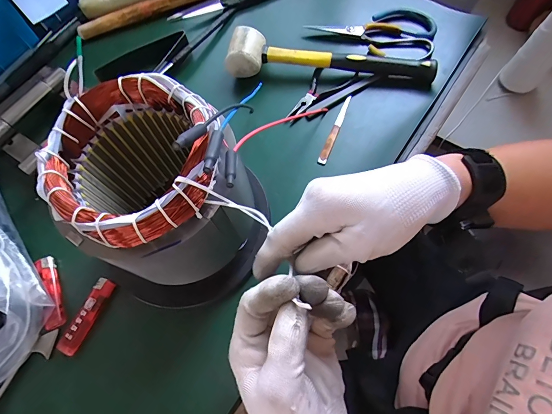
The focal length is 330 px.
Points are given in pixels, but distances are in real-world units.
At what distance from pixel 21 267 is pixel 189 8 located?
0.48 m

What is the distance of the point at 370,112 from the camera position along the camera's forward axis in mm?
460

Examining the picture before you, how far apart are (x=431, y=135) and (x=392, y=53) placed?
15.7 cm

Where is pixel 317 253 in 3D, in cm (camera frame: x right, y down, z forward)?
(2.8, 3.1, 21.9)

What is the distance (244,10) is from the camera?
0.56m

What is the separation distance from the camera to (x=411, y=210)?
0.21 metres

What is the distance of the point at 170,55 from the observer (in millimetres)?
492

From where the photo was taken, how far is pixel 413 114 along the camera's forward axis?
462 mm

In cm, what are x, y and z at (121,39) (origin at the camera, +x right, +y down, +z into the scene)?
(-25.8, -28.0, 54.8)

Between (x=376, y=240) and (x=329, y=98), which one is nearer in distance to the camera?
(x=376, y=240)

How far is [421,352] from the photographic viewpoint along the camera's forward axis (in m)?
0.42

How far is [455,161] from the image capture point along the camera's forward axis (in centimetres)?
23.5

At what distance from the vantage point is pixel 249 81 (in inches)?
19.30

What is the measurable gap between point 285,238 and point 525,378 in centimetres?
18.1

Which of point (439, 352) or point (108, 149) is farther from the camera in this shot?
point (439, 352)

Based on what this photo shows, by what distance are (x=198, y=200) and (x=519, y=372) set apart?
24.9 centimetres

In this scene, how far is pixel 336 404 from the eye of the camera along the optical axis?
0.710 ft

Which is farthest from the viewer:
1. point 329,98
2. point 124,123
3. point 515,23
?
point 515,23

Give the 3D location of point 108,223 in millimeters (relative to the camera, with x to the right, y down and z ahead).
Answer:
(-111, 11, 217)

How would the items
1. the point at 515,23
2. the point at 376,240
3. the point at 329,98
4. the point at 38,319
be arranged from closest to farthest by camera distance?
1. the point at 376,240
2. the point at 38,319
3. the point at 329,98
4. the point at 515,23

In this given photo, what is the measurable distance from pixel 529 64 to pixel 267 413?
2.385 feet

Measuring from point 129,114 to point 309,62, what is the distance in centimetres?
27.4

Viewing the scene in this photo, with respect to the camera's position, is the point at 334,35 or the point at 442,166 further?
the point at 334,35
